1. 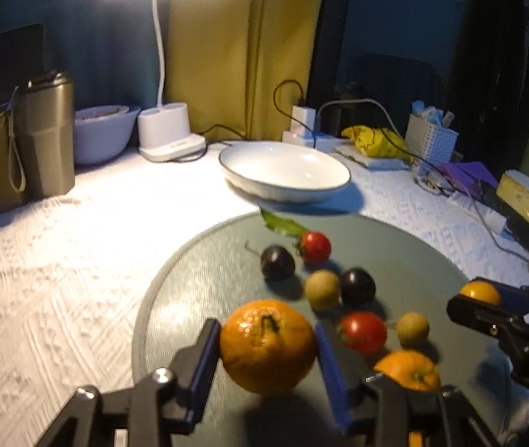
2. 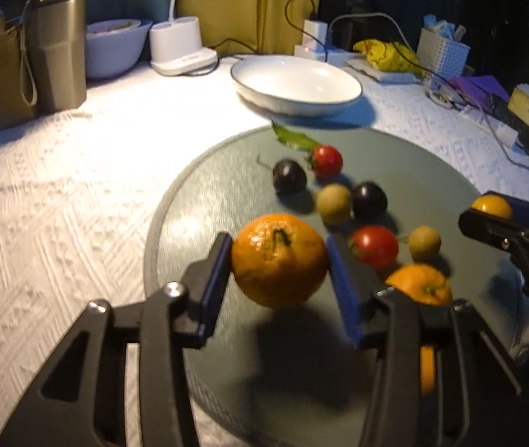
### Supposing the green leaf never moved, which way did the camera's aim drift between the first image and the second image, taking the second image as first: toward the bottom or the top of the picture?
the top

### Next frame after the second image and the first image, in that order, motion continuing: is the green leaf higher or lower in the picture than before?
lower

